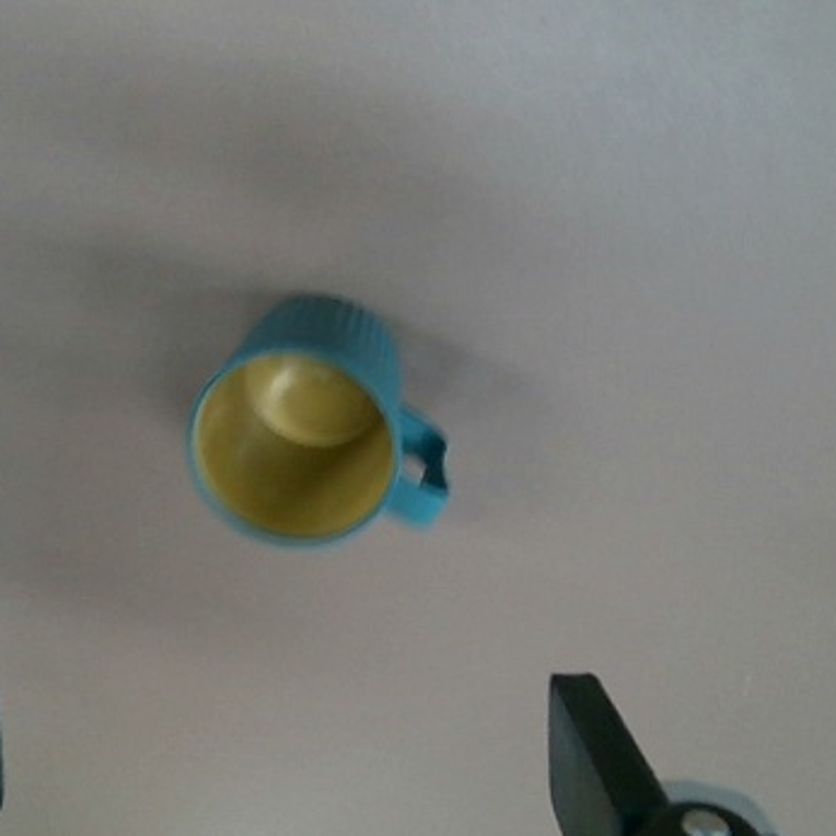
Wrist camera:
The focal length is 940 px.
In an image editor, if I drag the gripper horizontally until it overlaps the handle at pixel (419, 503), which direction, left or right, do I drag? right
For the handle at pixel (419, 503) to stay on its side of the gripper but get farther away, must it move left or right in the camera's view? right
